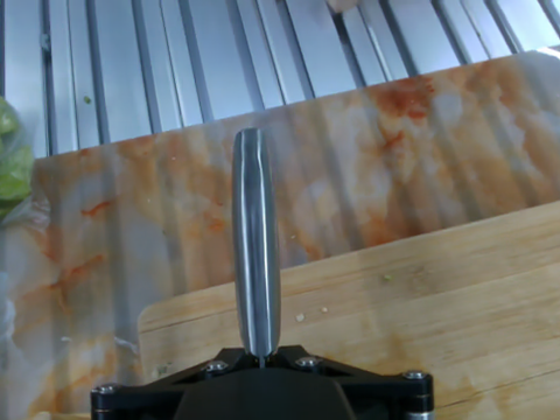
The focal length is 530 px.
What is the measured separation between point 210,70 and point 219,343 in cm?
22.2

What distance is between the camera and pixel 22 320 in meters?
0.342

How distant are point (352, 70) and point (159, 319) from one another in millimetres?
237

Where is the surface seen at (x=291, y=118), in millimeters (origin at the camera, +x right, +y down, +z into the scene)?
(8, -69, 397)

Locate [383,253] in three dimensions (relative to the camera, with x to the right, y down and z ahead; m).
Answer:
(0.064, 0.027, 0.329)

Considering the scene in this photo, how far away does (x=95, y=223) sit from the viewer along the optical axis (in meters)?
0.369

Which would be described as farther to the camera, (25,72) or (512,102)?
(25,72)

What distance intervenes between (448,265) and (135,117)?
0.830 feet

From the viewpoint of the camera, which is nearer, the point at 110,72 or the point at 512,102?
the point at 512,102

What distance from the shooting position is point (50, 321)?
340 mm

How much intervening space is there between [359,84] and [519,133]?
11.9cm

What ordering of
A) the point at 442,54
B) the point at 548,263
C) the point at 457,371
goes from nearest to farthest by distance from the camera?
1. the point at 457,371
2. the point at 548,263
3. the point at 442,54

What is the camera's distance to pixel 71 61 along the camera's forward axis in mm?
436

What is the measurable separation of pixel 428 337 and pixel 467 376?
28mm

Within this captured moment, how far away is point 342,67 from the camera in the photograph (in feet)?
1.362

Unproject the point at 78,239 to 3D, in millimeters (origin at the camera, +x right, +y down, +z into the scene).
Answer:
(-140, 21, 364)

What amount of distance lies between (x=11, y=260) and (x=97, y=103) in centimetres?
13.8

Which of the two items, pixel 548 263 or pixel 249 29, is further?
pixel 249 29

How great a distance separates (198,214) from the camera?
0.367 m

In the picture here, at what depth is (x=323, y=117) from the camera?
0.396 m

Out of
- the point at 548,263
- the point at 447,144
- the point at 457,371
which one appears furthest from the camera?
the point at 447,144

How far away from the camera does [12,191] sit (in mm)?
361

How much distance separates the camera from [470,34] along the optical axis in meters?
0.420
